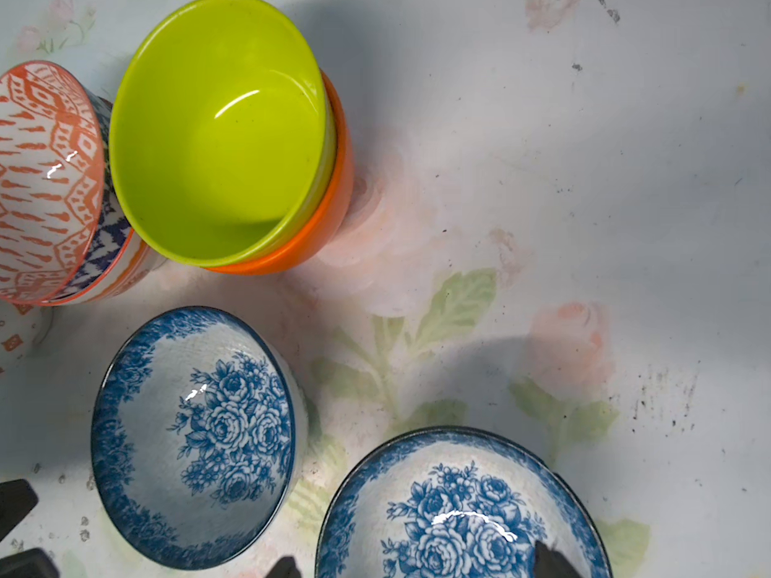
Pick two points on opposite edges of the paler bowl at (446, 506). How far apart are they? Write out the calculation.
True size ≈ 11.7 cm
Opposite edges: (316, 561), (606, 555)
Size in pixels = sqrt((606 - 316)^2 + (561 - 555)^2) = 290 px
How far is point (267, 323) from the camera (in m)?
0.262
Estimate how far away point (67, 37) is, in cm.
33.2
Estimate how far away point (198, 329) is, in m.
0.223
